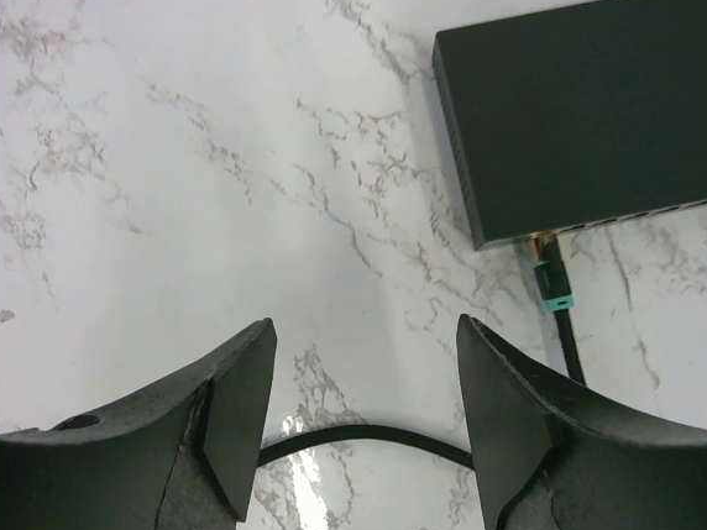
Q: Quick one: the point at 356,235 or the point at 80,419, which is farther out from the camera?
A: The point at 356,235, it's more distant.
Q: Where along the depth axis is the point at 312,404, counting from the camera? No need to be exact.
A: 22cm, roughly.
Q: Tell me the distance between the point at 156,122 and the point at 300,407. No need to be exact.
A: That's roughly 16cm.
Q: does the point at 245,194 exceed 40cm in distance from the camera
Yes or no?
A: No
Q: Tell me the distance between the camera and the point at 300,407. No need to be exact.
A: Depth: 22cm.
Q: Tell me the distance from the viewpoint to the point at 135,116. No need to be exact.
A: Estimated at 25cm.
